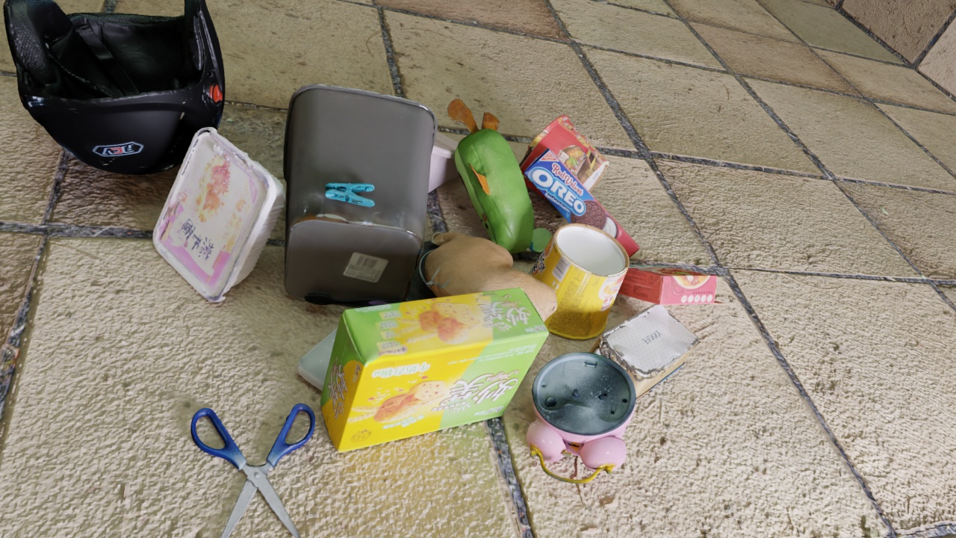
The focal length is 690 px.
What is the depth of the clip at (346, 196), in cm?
75.7
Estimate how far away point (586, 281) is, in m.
0.895
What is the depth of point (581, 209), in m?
1.026
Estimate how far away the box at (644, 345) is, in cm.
91.0
